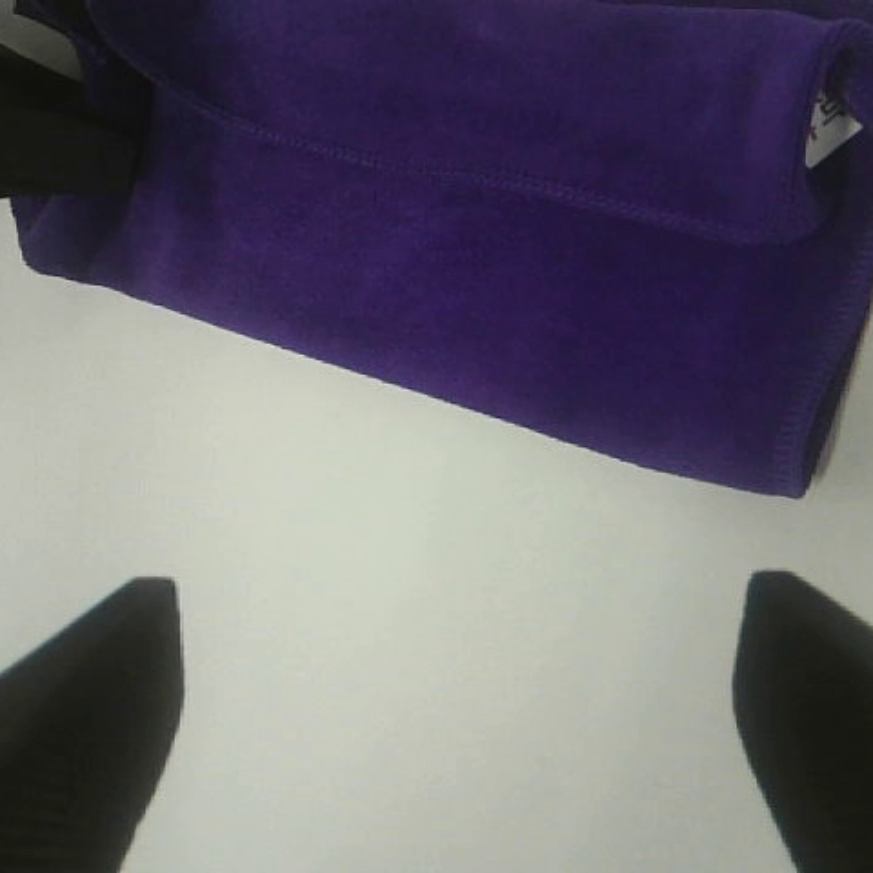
How far do I shift left or right to line up with the towel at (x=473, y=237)? Answer: right 0.9 cm
Determine if the end effector, advanced 7 cm along its pointing direction, would still be short of the towel. Reply YES or NO. Answer: YES
